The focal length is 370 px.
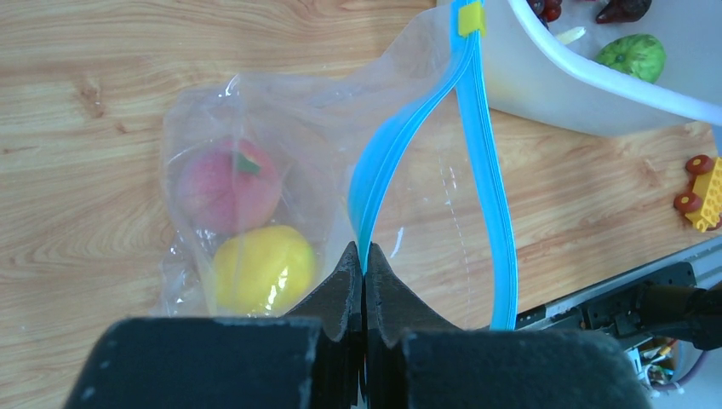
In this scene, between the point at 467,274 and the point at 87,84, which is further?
the point at 467,274

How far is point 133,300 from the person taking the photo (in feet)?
0.945

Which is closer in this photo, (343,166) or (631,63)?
(343,166)

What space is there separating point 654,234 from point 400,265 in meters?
0.373

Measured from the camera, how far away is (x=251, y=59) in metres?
0.336

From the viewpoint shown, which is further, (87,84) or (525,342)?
(87,84)

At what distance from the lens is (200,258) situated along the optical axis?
0.305m

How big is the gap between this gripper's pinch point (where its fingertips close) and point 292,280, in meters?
0.174

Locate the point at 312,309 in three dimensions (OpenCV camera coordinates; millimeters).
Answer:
(-13, 23, 84)

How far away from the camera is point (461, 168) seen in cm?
39.8

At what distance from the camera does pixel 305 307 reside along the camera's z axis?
0.086 meters

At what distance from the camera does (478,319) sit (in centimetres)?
38.7

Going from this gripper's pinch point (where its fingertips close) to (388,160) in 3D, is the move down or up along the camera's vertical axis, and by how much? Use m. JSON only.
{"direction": "up", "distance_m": 0.035}

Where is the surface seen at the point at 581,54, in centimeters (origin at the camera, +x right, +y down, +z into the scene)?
(27.6, -19.9, 47.0)

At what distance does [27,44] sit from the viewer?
282mm

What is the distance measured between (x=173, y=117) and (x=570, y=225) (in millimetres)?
440

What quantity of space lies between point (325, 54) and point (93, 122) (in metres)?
0.208

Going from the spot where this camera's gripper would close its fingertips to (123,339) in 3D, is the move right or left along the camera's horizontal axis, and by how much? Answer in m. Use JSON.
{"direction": "left", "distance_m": 0.021}

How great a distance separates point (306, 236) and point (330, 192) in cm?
4.8

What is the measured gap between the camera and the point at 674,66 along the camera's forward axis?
1.438 ft

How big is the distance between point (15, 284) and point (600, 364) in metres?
0.365

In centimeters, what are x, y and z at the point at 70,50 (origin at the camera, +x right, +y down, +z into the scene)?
(-23.7, -12.6, 29.0)

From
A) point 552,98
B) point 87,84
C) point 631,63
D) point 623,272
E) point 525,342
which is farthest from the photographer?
point 623,272

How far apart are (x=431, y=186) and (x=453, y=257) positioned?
0.078 metres

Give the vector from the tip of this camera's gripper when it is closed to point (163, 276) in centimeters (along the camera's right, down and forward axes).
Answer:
(-16.5, 3.8, 14.7)

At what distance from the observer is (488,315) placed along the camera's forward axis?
0.391 metres

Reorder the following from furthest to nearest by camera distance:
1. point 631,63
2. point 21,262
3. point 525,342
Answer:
point 631,63, point 21,262, point 525,342
